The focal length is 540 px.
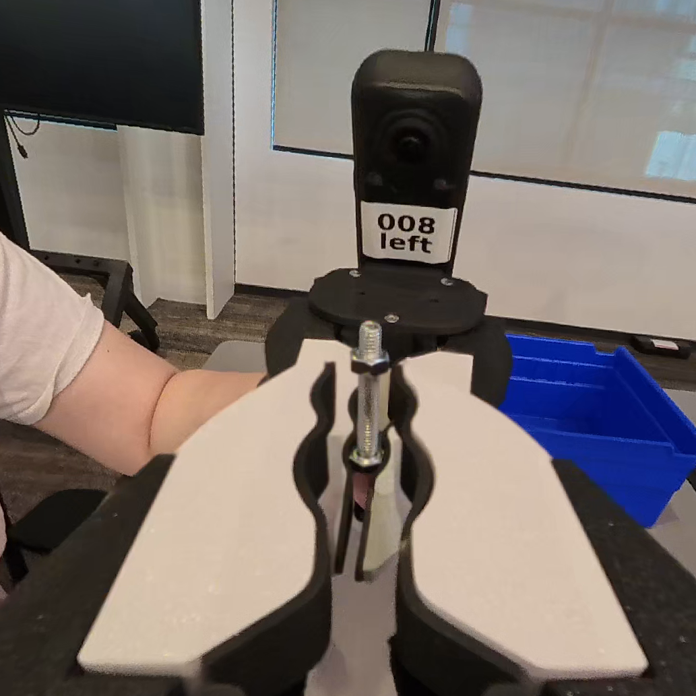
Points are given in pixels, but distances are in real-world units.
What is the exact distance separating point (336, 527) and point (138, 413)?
0.347 m

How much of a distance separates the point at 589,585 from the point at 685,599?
1.2cm

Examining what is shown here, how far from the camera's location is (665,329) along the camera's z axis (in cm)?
297.8

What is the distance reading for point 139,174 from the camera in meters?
2.636

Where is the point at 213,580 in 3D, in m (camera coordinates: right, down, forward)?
(-0.018, 0.031, 0.069)

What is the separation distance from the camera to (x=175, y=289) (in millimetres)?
2889

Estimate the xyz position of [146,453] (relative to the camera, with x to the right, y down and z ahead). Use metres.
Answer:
(-0.167, 0.091, 0.451)

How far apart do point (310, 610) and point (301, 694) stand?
1.023 feet

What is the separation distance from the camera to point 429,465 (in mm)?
91

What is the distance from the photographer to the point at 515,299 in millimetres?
2985

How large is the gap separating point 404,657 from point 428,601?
0.040ft

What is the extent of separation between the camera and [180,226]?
276.6 cm

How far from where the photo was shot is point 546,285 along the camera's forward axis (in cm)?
294.1

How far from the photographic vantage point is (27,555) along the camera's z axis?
620 millimetres

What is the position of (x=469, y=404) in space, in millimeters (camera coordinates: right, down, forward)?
(25, 12, 107)

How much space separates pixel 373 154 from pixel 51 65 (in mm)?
1629

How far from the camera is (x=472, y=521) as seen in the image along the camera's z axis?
0.257ft
